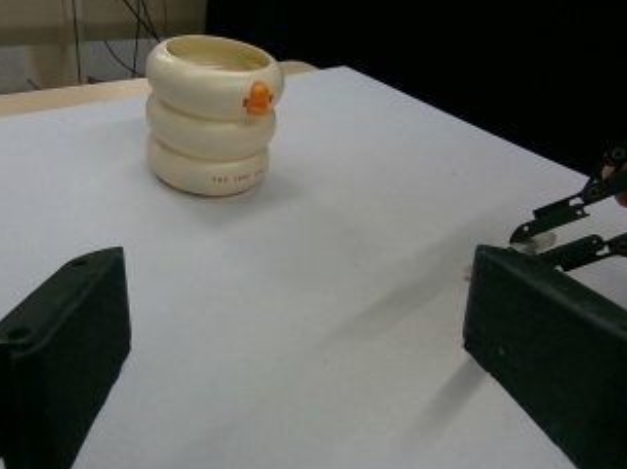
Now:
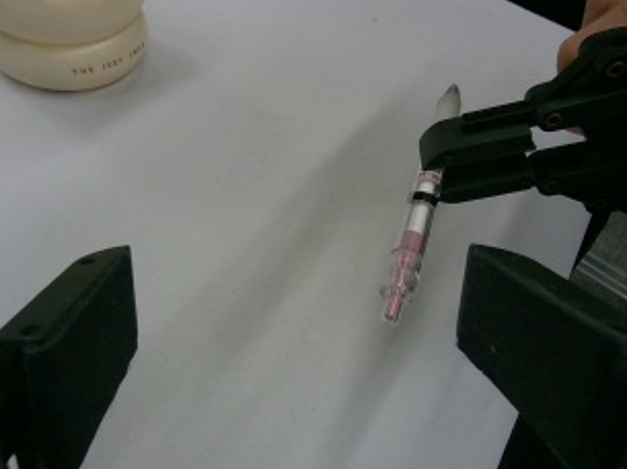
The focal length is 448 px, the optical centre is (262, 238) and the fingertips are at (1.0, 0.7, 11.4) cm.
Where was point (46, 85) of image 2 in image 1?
[189, 188]
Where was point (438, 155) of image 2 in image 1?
[516, 230]
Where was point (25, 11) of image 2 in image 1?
[188, 132]
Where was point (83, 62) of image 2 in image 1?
[221, 173]
